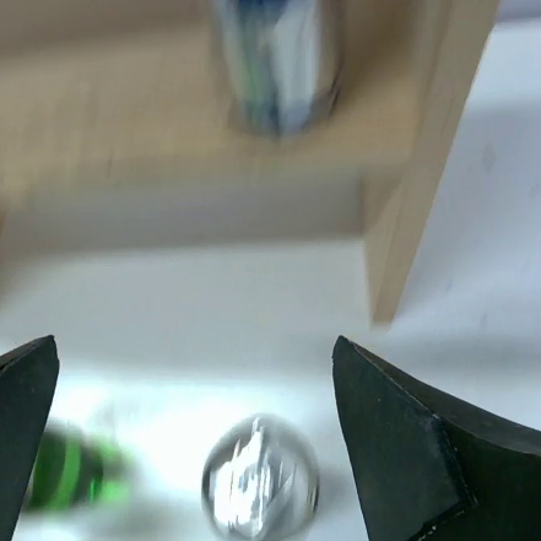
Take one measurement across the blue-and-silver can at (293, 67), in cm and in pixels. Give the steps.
Actual size: about 4.9 cm
Edges: (226, 67), (341, 67)
Size in pixels = 341 - 226 = 115 px
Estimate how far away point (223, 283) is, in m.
0.430
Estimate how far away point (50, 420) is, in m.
0.412
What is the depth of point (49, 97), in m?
0.264
